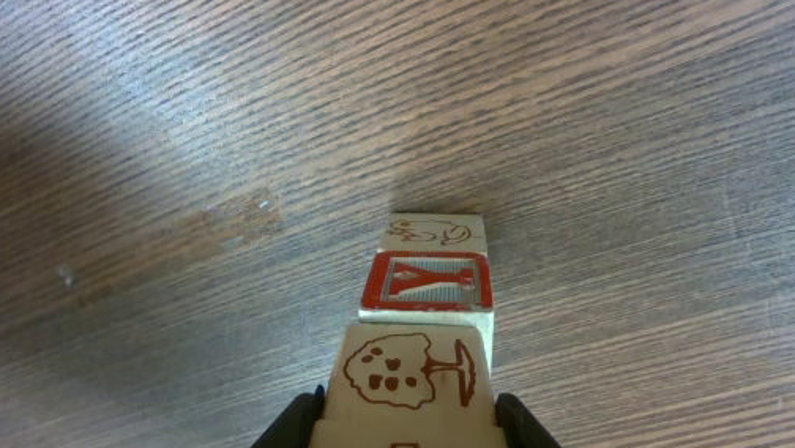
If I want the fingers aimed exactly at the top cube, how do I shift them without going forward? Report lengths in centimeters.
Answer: right by 0.3 cm, then up by 0.8 cm
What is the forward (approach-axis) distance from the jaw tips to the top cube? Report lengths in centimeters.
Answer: ~6.5 cm
